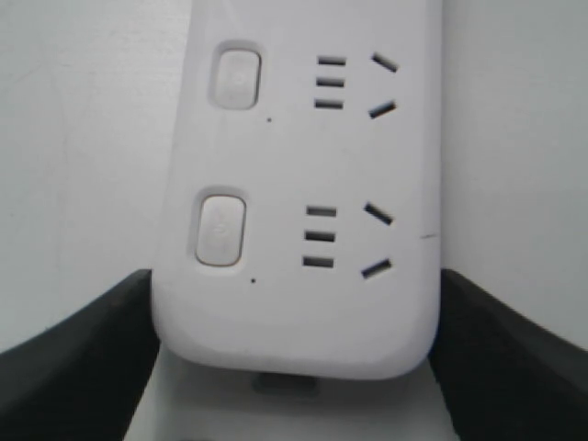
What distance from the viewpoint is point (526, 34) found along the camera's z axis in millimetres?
157

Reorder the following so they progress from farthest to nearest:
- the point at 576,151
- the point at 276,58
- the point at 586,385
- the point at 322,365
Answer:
the point at 576,151, the point at 276,58, the point at 322,365, the point at 586,385

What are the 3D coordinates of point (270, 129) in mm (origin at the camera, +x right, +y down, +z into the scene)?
(-6, -19, 121)

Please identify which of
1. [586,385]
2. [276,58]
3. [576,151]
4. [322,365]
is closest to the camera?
[586,385]

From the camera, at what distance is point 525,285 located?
0.451ft

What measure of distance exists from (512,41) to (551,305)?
0.289 feet

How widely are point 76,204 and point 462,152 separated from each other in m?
0.12

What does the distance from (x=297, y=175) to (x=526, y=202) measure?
7.7 centimetres

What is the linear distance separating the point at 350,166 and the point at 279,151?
1.9cm

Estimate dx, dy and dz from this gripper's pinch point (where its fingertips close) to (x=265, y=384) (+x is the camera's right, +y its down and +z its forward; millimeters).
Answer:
(-10, 21, 11)

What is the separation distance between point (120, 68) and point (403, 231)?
0.11 m

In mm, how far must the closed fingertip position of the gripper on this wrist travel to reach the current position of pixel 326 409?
30

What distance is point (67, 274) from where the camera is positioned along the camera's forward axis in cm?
14.0

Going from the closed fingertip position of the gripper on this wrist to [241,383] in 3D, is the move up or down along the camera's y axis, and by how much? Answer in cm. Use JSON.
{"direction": "down", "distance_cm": 2.1}

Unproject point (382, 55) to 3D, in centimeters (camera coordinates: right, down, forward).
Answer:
(2.5, -4.1, 12.7)

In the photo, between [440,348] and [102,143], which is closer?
[440,348]

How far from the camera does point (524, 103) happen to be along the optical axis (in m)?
0.15

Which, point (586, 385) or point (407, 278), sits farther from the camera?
point (407, 278)

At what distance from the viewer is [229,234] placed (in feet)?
0.37

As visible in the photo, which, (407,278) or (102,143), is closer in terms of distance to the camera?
(407,278)

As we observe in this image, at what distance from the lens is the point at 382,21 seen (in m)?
0.13

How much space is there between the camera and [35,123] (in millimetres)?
153

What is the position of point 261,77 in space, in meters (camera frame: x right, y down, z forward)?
(-0.009, -0.034, 0.125)

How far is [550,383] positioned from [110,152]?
5.30 inches

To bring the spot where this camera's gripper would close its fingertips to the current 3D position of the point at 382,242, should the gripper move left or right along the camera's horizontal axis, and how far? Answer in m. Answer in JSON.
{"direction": "right", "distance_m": 0.021}

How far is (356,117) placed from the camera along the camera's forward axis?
4.80 inches

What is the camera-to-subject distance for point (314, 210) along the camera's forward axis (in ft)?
0.38
